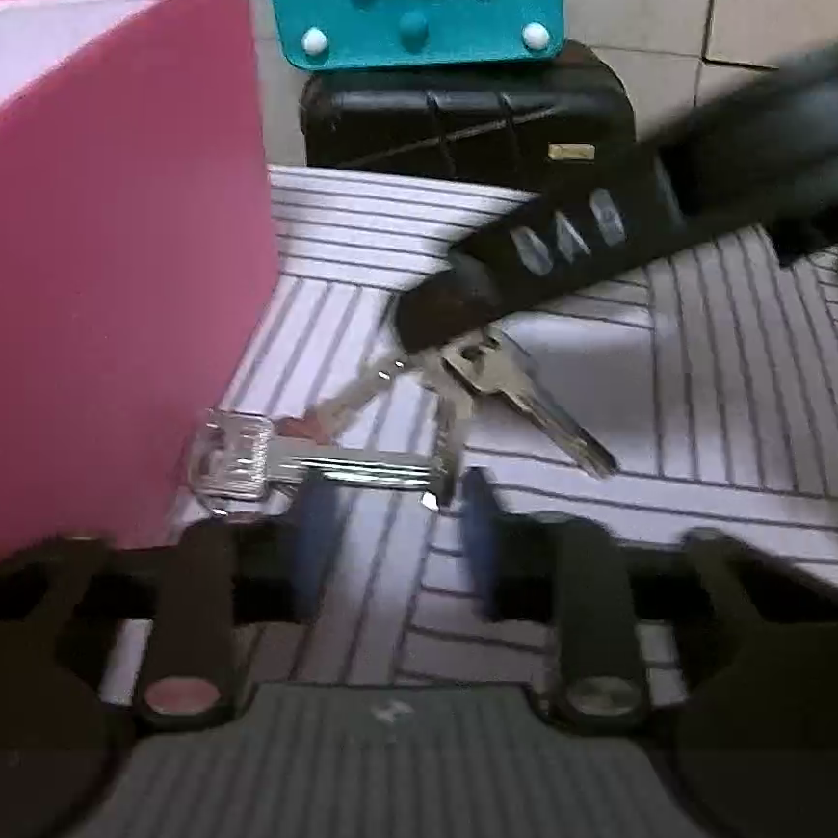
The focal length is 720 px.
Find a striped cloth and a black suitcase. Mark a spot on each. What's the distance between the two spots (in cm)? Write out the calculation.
Striped cloth: at (713, 366), depth ≈ 20.6 cm
Black suitcase: at (520, 123), depth ≈ 69.9 cm
Offset in the image plane ≈ 21.5 cm
Depth offset = 69.9 - 20.6 = 49.3 cm
Straight-line distance = √(offset in the image plane² + depth offset²) = √(21.5² + 49.3²) = 53.8 cm
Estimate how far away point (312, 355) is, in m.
0.212
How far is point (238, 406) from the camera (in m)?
0.196
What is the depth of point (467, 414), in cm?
19.2
